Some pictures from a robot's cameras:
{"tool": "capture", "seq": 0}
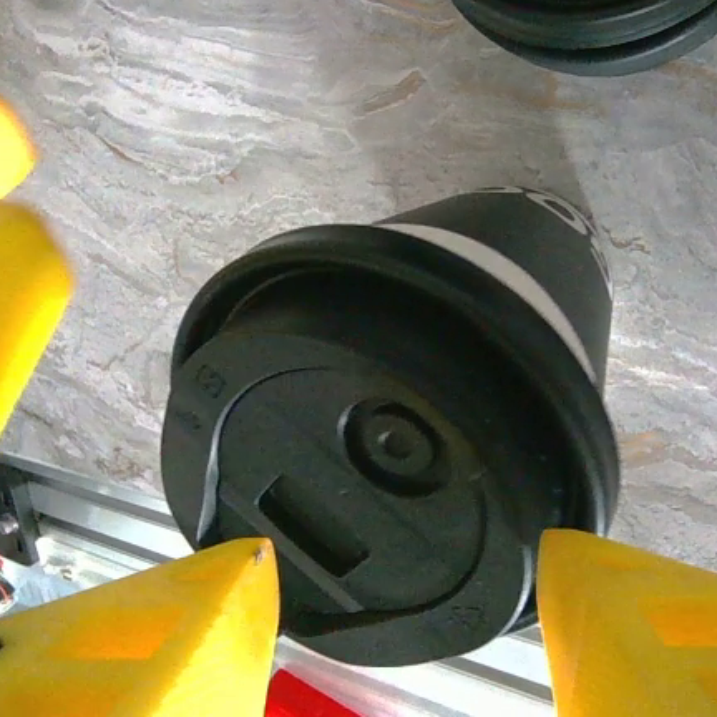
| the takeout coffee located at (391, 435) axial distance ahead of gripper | 1.7 cm. |
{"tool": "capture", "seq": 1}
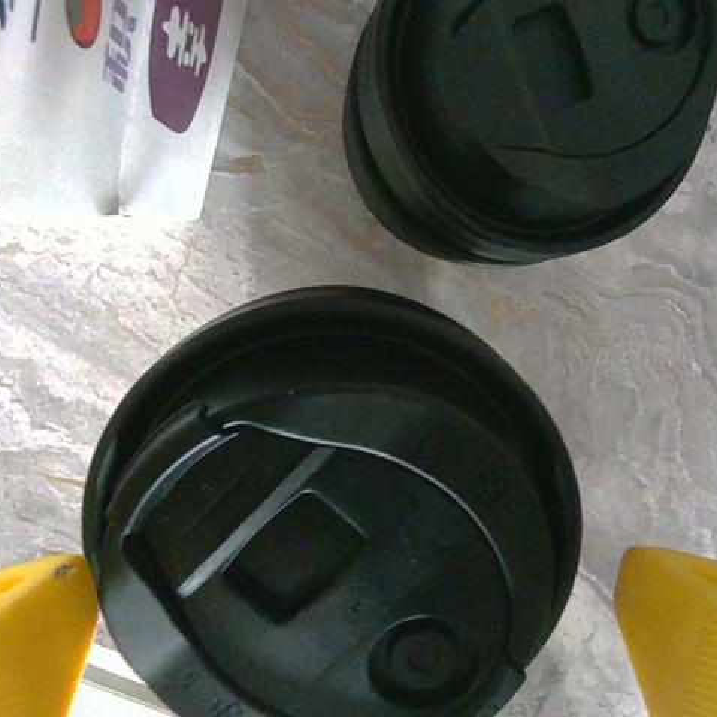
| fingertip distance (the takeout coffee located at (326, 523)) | 1.3 cm. |
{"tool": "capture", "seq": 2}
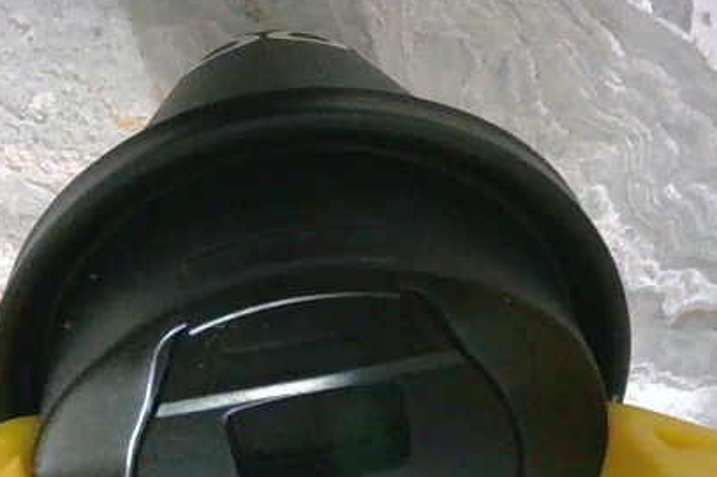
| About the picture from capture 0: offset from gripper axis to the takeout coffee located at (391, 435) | 0.3 cm to the left / 1.1 cm up. |
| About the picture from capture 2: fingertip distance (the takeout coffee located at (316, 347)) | 3.1 cm. |
